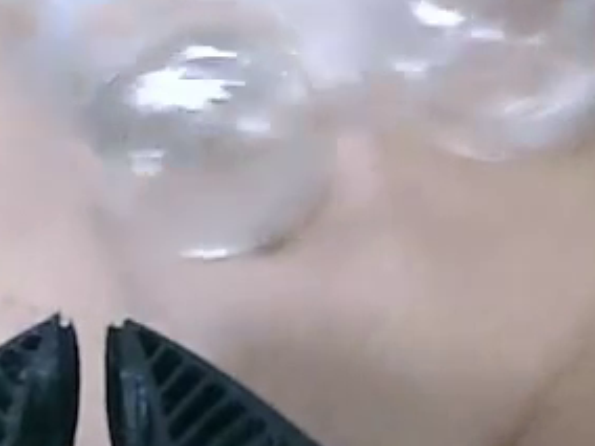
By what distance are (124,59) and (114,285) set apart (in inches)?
1.54

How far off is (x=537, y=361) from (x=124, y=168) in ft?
0.242

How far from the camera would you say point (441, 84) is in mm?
162

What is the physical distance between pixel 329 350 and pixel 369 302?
10 mm

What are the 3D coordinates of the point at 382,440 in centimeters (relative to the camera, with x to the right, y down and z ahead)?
(1.3, 3.5, 15.6)

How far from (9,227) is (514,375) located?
8.6 cm

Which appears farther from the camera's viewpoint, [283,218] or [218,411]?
[283,218]

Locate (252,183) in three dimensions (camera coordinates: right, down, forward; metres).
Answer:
(-0.008, -0.007, 0.160)

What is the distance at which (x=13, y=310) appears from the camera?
0.155 m

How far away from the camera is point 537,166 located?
0.533ft

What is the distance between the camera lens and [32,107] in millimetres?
160

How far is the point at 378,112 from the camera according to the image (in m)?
0.162

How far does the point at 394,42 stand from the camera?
0.535 feet

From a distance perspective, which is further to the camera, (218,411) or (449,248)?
(449,248)

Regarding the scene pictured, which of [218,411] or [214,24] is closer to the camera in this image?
[218,411]

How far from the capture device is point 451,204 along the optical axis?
161mm

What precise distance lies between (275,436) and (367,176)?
6.6 cm

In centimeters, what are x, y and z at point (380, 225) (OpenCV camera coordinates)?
(1.3, 0.0, 16.1)

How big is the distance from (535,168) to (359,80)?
32 millimetres

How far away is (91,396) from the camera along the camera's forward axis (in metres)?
0.153

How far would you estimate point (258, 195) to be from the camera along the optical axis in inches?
6.28
